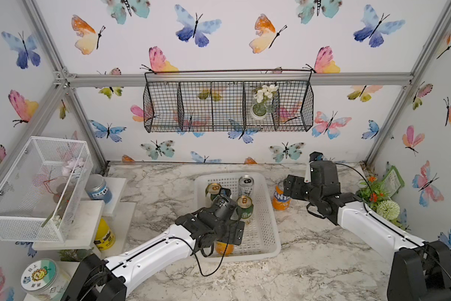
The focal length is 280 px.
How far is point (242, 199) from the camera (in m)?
0.96
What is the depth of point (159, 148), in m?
1.21
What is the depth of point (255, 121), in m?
1.00
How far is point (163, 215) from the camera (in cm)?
106.5
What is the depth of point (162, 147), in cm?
120.2
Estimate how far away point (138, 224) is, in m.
1.04
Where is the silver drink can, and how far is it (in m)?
(246, 182), 0.975 m
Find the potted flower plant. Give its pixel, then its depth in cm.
(370, 192), 92.6 cm
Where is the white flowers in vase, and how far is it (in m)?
(264, 95), 0.905 m
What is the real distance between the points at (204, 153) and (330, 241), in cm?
62.1
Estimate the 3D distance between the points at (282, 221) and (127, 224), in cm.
57.3
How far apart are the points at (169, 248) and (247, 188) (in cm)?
47.3
